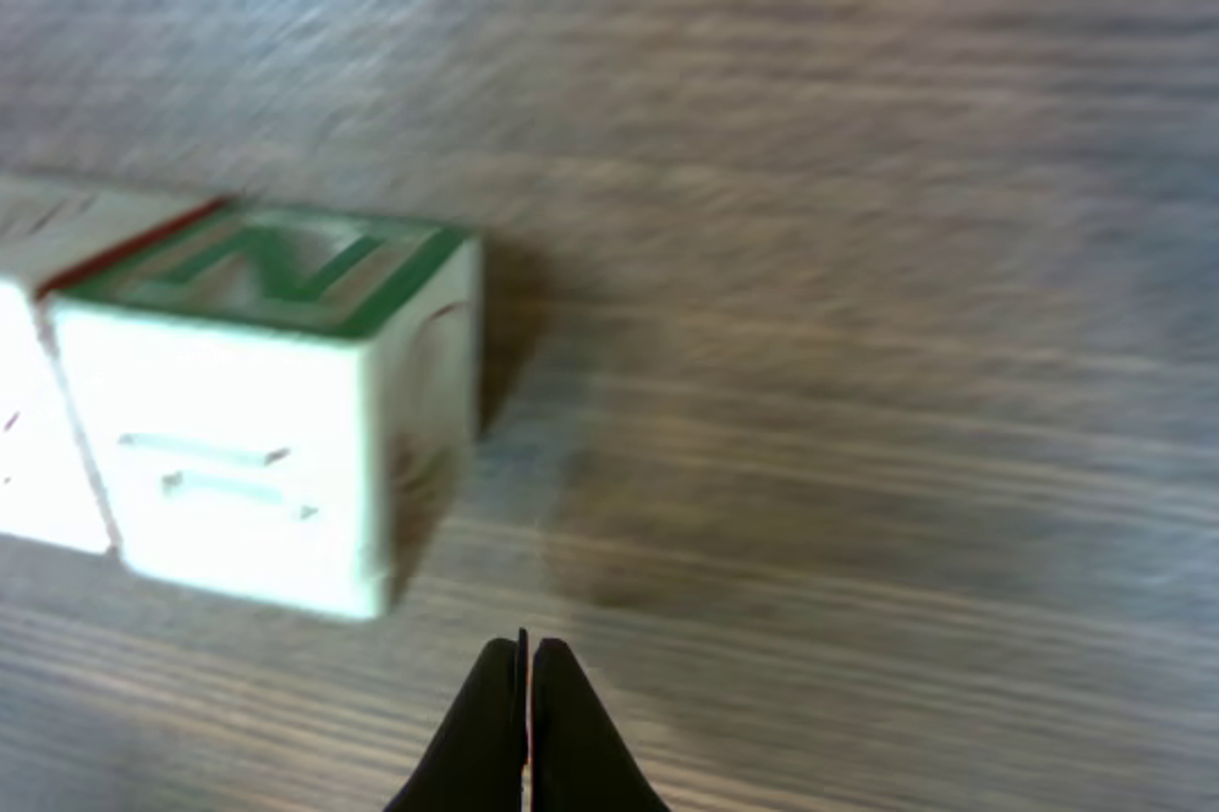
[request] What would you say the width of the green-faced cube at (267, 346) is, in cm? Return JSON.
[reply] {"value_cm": 3.9}
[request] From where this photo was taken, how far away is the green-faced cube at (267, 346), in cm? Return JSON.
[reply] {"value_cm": 5.7}
